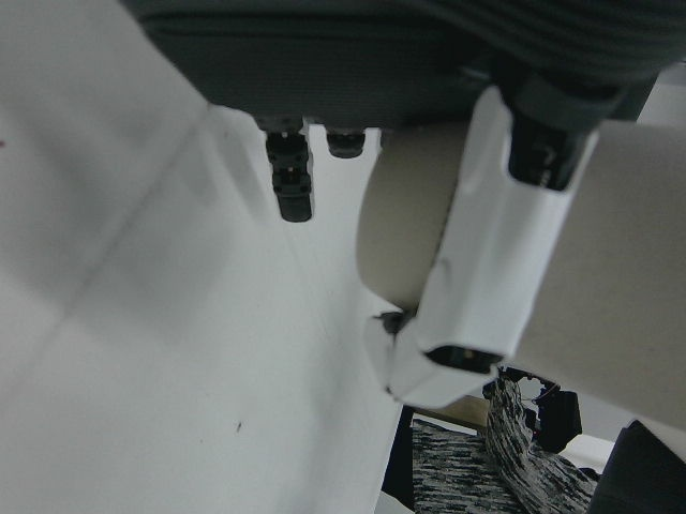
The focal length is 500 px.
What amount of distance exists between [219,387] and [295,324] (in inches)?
4.65

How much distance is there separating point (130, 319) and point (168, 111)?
9.8cm

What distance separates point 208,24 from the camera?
0.077m

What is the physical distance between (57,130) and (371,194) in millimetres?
130

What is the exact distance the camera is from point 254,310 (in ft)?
1.159

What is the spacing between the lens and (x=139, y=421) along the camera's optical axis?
254 mm

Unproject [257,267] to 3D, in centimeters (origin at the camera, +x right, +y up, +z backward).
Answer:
(-6.1, -0.8, -34.5)

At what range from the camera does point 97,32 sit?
0.183 m

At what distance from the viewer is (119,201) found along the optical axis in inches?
8.30

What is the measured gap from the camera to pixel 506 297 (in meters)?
0.085

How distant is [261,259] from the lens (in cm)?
34.8

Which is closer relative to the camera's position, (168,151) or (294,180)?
(294,180)

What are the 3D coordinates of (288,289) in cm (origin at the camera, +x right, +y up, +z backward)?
(-4.6, -2.8, -40.7)

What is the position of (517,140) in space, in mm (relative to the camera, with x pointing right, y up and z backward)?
(27, 18, -76)

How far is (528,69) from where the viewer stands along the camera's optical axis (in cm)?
7.0

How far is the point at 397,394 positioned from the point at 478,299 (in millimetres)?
41

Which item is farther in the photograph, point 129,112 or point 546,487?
point 546,487

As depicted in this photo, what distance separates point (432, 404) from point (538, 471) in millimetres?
1829

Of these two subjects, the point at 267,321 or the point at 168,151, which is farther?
the point at 267,321

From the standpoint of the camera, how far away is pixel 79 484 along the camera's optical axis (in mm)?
221

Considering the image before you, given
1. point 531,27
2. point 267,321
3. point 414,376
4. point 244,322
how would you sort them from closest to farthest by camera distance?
point 531,27 → point 414,376 → point 244,322 → point 267,321

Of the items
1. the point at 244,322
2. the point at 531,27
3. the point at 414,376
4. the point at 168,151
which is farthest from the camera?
the point at 244,322

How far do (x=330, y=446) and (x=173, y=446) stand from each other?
392mm
